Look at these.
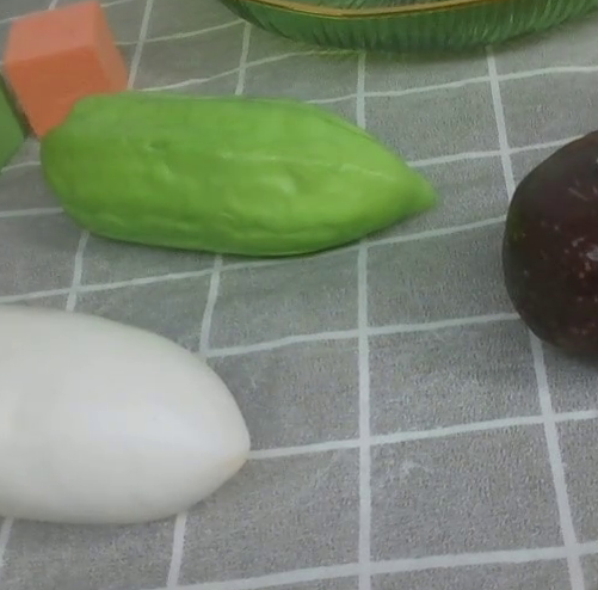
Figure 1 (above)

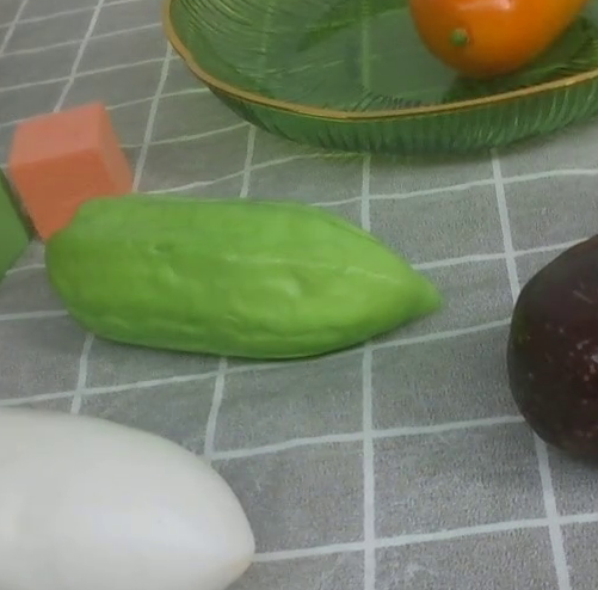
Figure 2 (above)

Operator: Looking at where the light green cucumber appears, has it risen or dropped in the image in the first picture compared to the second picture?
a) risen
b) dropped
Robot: a
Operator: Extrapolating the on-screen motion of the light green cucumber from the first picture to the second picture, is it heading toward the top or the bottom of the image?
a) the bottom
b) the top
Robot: a
